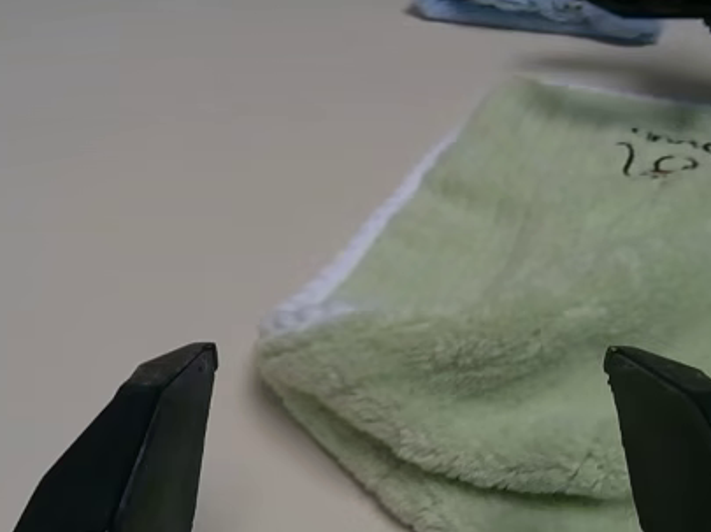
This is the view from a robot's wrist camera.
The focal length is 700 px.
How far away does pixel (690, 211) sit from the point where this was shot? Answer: Roughly 29.4 centimetres.
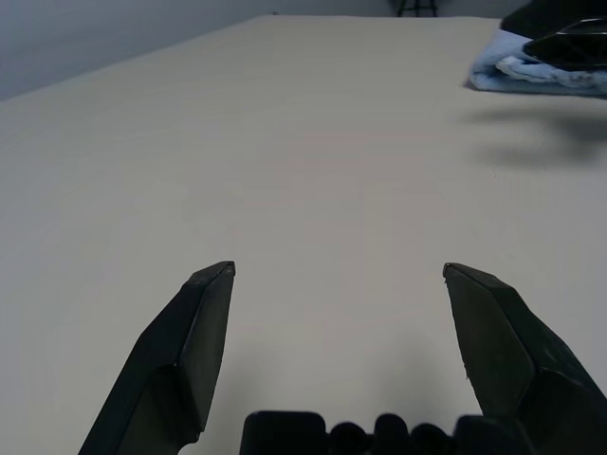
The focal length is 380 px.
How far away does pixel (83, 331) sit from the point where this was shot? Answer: Roughly 23.8 centimetres.
